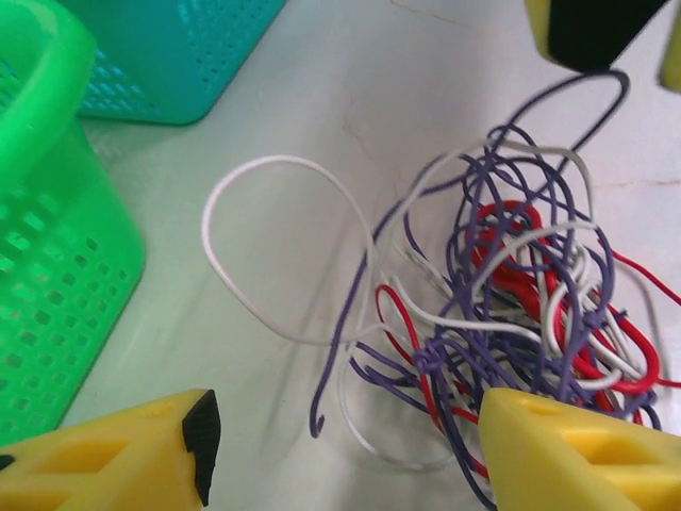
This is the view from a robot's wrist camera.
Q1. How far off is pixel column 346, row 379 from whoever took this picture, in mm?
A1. 150 mm

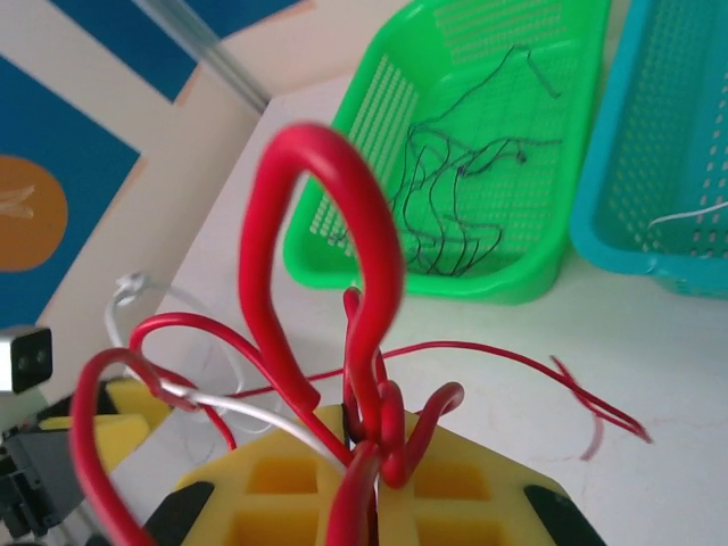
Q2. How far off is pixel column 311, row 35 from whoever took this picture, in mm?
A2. 701 mm

